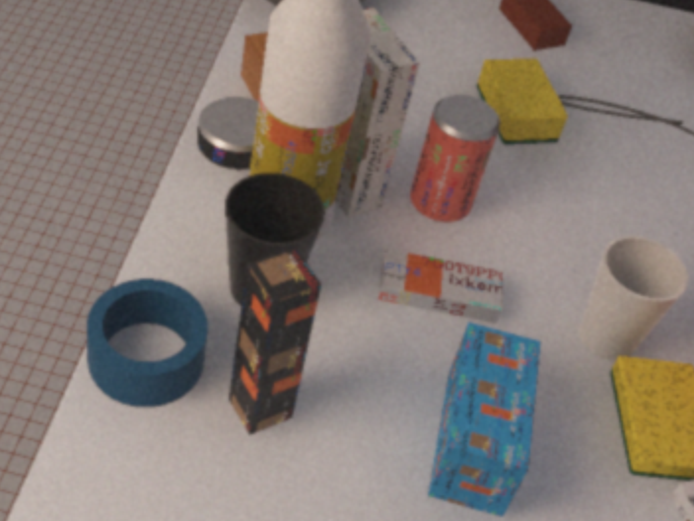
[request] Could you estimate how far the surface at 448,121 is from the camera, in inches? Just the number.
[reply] 40.8
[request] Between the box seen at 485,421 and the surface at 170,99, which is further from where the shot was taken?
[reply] surface at 170,99
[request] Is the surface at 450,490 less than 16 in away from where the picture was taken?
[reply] Nope
